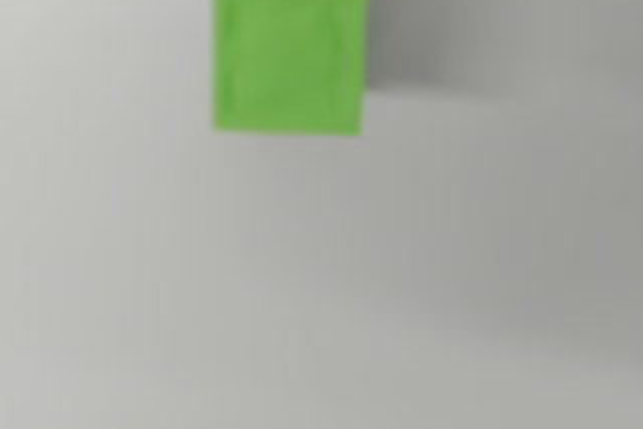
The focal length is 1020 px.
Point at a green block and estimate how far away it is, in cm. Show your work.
Pixel: (288, 21)
Opposite edges: (215, 46), (365, 50)
Size in pixels = √((365 - 215)² + (50 - 46)²) = 150 px
True size ≈ 5.2 cm
Distance from the camera = focal length · true size / size in pixels = 1020 · 5.2 / 150 = 35.4 cm
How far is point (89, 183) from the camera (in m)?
0.484
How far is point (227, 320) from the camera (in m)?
0.502
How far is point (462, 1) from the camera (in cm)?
45.8
